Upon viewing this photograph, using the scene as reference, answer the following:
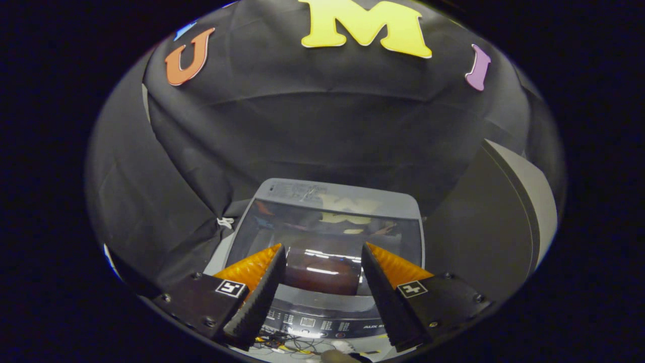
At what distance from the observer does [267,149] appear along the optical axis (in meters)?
0.44

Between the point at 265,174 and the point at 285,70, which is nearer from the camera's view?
the point at 285,70

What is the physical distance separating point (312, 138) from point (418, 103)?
0.30m

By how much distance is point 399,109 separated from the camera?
322mm

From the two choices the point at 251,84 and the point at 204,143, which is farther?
the point at 204,143

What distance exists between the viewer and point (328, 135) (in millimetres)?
401

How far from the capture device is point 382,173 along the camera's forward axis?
1.627 feet

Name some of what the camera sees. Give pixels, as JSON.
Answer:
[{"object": "grey top-loading washing machine", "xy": [332, 194]}, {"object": "control panel", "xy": [322, 320]}]

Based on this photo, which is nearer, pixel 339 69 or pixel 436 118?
pixel 339 69

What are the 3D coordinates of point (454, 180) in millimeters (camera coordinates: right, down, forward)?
(502, -14, 493)

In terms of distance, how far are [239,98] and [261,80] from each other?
0.273 feet

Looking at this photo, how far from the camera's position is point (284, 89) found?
0.30 metres

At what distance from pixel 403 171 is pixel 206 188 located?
0.72 meters

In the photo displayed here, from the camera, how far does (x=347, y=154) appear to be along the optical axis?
443 mm

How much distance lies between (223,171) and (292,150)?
11.59 inches

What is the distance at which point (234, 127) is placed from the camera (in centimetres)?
38.2

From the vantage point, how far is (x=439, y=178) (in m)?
0.49

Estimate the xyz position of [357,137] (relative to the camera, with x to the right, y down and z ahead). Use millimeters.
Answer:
(77, -135, 400)
